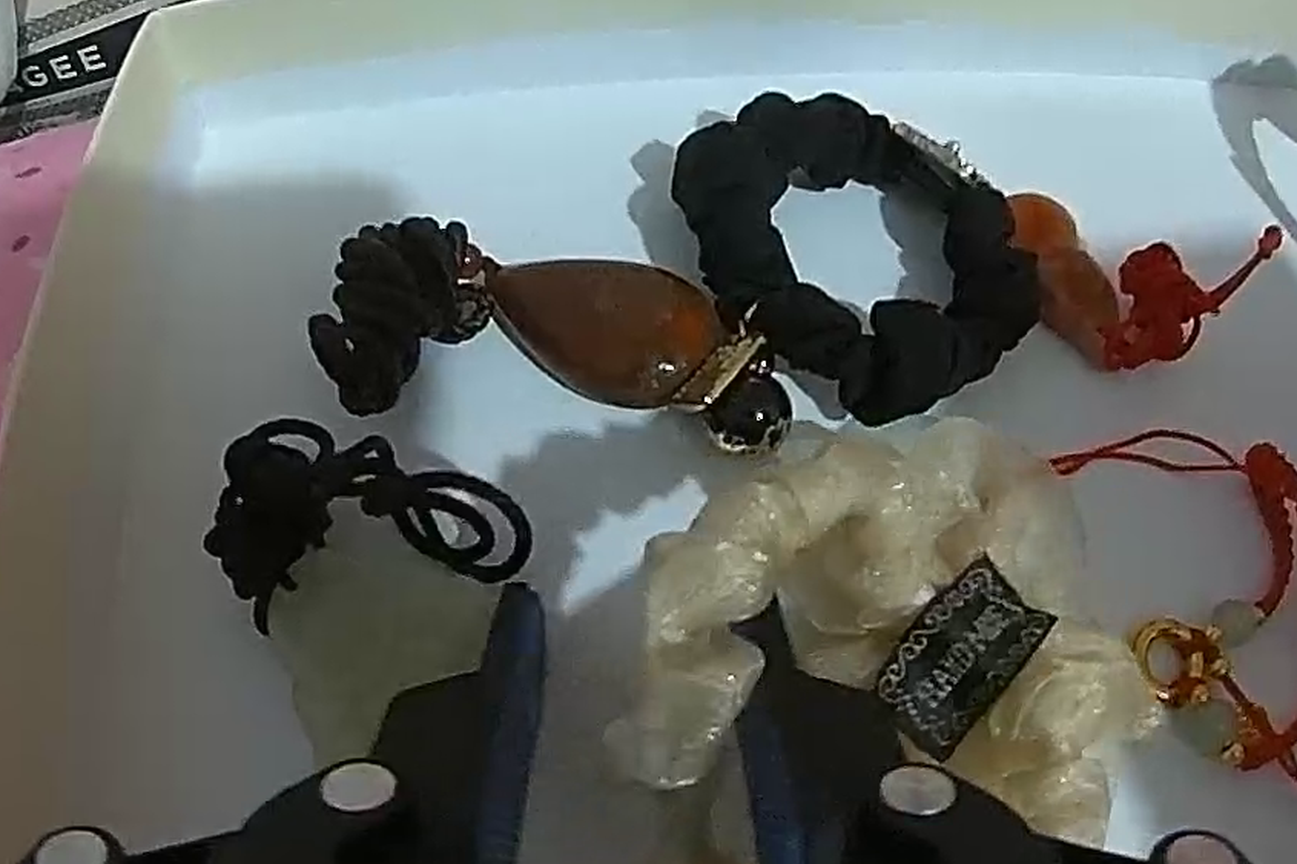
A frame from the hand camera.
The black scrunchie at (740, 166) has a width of 63 mm.
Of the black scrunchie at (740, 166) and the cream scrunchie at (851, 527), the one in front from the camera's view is the cream scrunchie.
